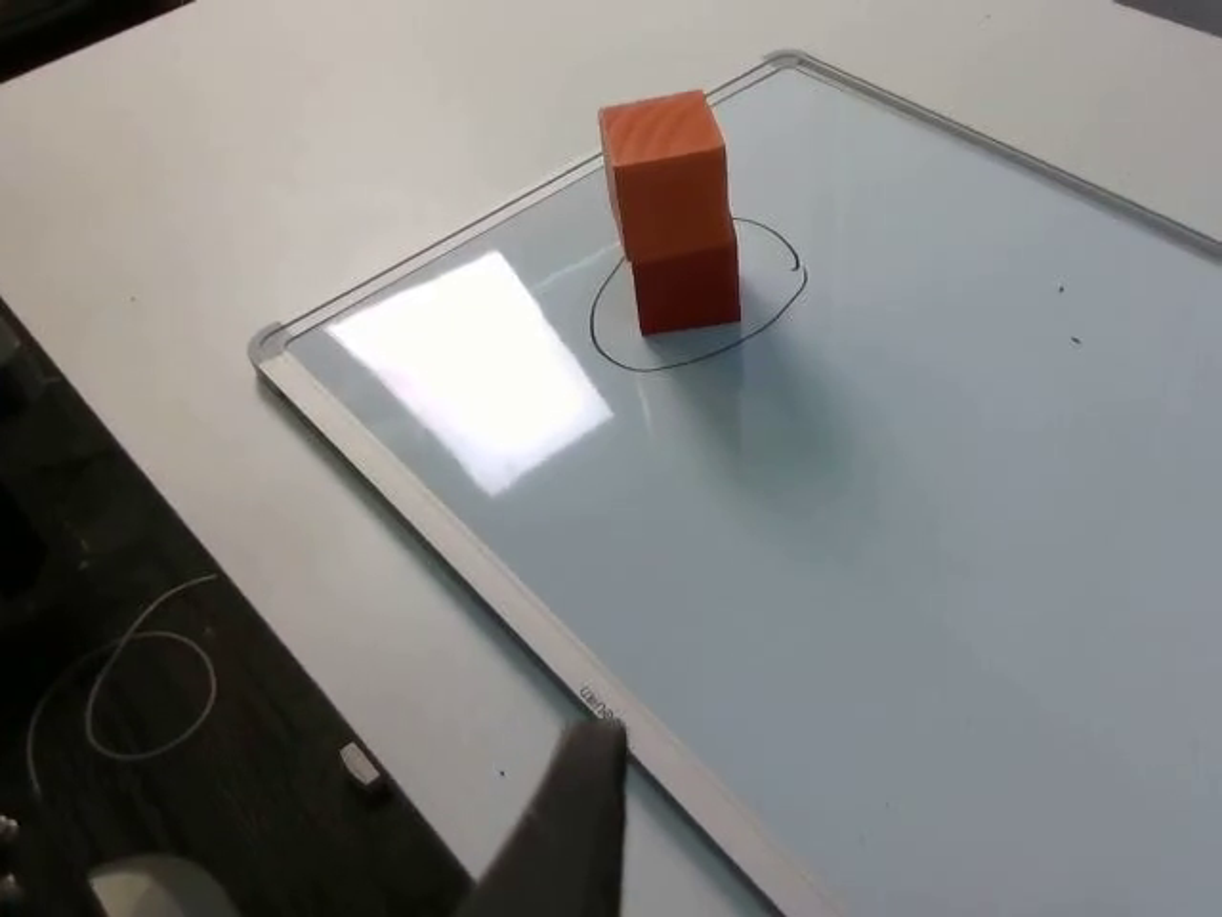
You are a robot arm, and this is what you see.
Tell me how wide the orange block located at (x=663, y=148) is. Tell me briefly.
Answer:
About 5.2cm across.
